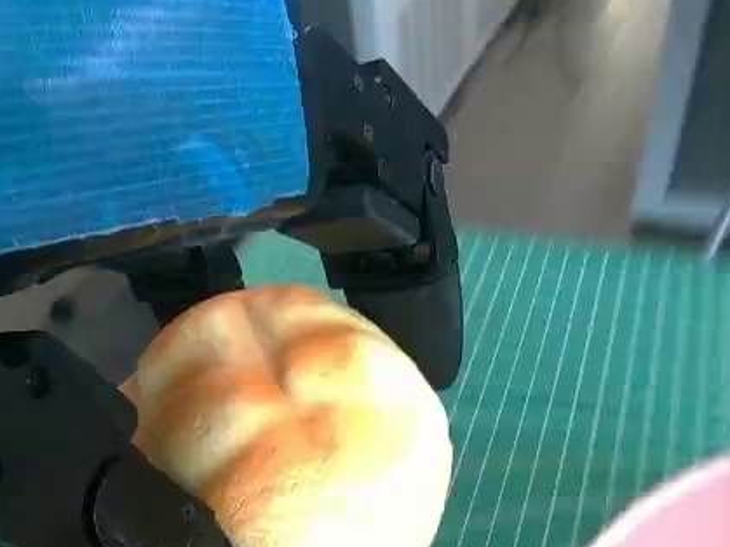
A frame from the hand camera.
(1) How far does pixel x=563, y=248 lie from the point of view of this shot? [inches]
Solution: 15.1
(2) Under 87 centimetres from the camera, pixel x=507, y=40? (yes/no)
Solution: No
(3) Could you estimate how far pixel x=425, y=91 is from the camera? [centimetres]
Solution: 165.2
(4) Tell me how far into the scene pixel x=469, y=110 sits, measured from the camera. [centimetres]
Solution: 178.5
